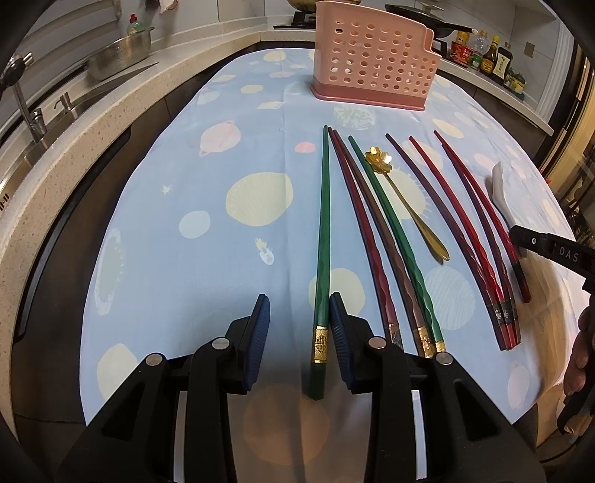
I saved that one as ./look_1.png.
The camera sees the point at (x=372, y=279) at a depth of five inches.
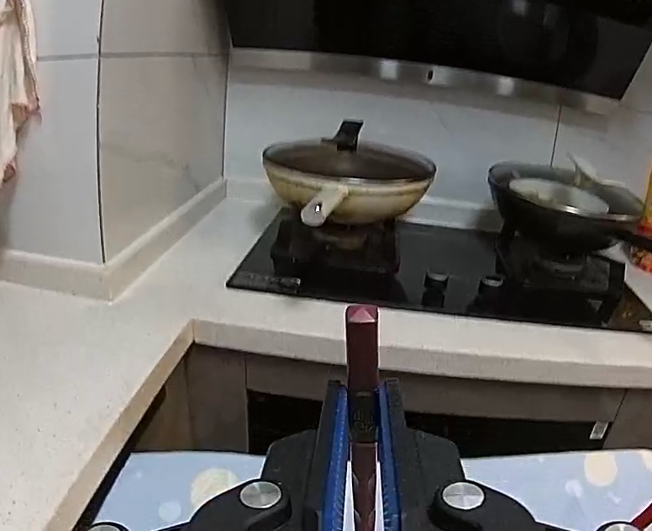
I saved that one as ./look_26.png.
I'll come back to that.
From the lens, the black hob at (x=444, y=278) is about thirty-three inches away.
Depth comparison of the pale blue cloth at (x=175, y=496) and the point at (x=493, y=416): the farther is the point at (x=493, y=416).
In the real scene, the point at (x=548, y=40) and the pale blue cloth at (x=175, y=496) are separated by forty-one inches, point to point.
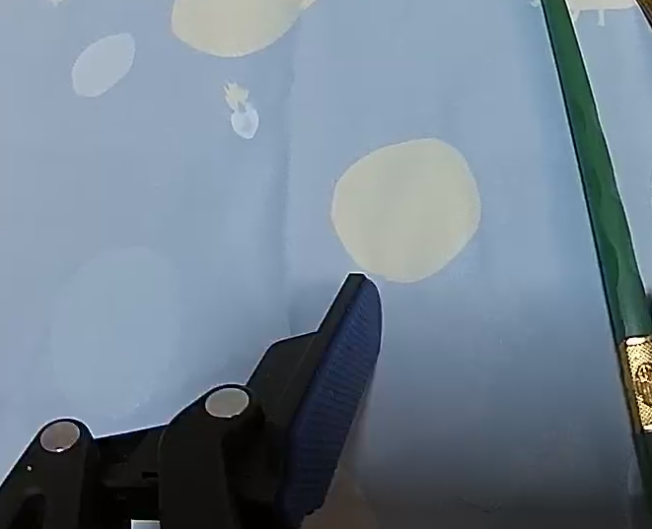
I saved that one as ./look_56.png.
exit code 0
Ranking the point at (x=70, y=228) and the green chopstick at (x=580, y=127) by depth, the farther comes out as the point at (x=70, y=228).
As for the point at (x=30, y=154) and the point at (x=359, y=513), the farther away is the point at (x=30, y=154).
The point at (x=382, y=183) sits six inches from the camera.
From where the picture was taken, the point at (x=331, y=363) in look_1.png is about four inches away.
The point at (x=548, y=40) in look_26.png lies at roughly thirty-six inches from the camera.
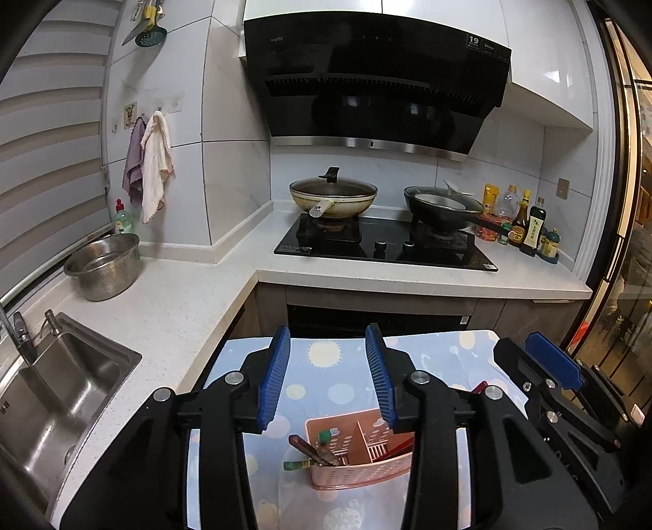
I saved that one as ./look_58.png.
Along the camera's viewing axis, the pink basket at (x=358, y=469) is eight inches out.
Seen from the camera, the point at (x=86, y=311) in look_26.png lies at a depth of twenty-eight inches.
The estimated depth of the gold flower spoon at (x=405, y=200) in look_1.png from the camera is seven inches.
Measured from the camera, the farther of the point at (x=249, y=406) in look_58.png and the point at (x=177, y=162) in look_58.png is the point at (x=177, y=162) in look_58.png.
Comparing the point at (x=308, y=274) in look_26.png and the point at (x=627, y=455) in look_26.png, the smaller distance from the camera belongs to the point at (x=627, y=455) in look_26.png.
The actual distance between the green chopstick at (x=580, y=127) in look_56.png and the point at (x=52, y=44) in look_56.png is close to seven inches.
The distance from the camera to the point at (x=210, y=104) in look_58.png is twenty-one inches.
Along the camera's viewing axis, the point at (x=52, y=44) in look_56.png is eight inches out.
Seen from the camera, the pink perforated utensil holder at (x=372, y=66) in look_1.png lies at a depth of nine inches.
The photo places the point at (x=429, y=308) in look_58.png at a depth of twenty-eight inches.
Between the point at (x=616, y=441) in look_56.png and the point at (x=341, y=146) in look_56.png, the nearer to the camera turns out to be the point at (x=616, y=441) in look_56.png.
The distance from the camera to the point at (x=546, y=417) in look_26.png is twenty-nine inches.
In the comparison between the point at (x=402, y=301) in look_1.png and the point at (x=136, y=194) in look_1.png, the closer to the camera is the point at (x=402, y=301) in look_1.png.
